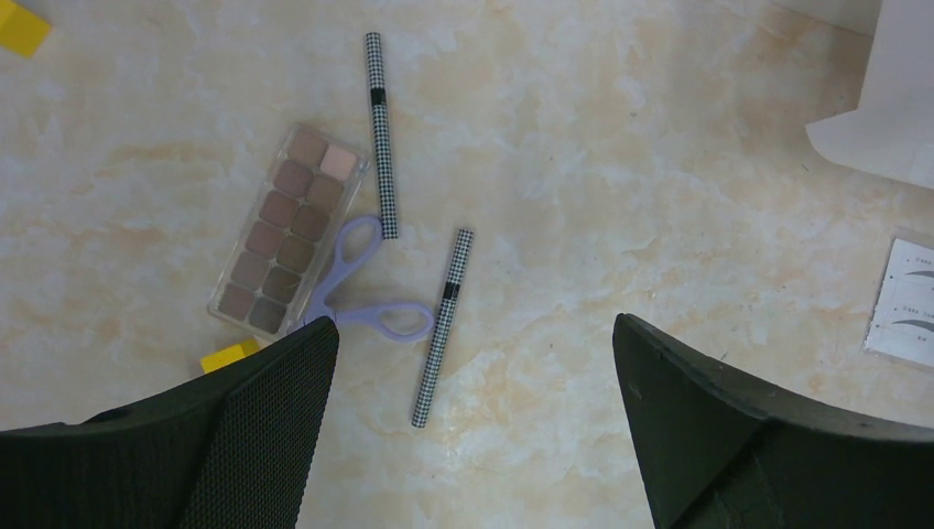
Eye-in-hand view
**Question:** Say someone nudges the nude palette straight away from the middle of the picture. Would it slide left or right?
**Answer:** left

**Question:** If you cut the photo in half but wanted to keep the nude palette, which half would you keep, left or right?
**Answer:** left

